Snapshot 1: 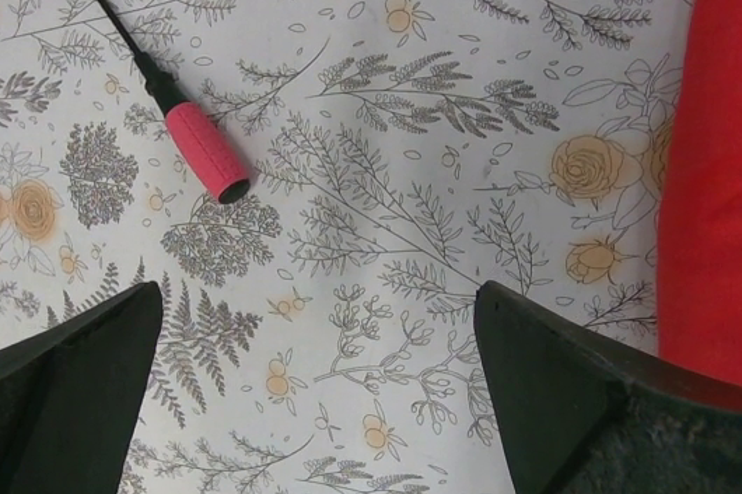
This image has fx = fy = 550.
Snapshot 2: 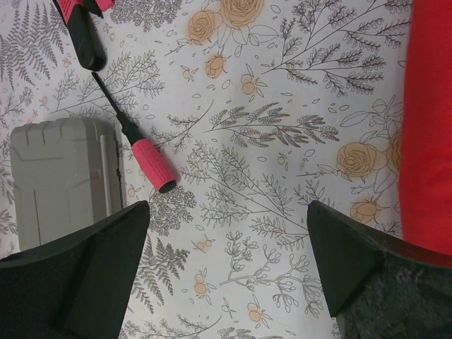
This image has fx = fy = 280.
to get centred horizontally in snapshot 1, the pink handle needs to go right.
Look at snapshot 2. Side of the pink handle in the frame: left.
